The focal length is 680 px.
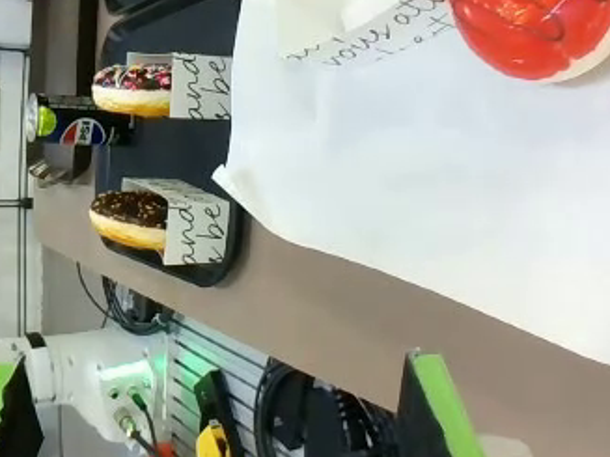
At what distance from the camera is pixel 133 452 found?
104.3 cm

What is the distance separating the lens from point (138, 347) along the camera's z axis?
1.049 meters

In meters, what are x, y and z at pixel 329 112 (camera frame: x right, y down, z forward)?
(0.016, -0.071, 0.415)

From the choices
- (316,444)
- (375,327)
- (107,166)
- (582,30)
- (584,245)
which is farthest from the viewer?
(107,166)

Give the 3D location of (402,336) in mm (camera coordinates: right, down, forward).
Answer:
(58, 64, 397)

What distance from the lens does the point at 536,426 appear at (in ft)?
1.048

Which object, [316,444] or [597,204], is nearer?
[597,204]

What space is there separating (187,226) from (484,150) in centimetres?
27.2

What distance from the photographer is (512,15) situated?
0.272 metres

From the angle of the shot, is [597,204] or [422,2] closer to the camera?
[597,204]

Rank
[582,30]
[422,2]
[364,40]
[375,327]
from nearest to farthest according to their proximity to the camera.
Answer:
1. [582,30]
2. [422,2]
3. [364,40]
4. [375,327]

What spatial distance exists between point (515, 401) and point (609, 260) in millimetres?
101

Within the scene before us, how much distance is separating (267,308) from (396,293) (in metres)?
0.140

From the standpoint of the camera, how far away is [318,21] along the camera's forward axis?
1.213 ft

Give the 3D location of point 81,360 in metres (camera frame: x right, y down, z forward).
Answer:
(-0.342, 0.210, 0.997)

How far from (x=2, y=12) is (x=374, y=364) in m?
3.580

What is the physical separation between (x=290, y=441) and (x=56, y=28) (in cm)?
70.3

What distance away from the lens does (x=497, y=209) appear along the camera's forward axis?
0.320 m

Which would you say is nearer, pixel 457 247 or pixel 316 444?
pixel 457 247

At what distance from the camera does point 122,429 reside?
1016mm

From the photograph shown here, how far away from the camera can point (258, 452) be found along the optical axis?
30.80 inches

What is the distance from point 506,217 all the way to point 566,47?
90 millimetres

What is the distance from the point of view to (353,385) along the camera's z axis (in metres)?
0.433
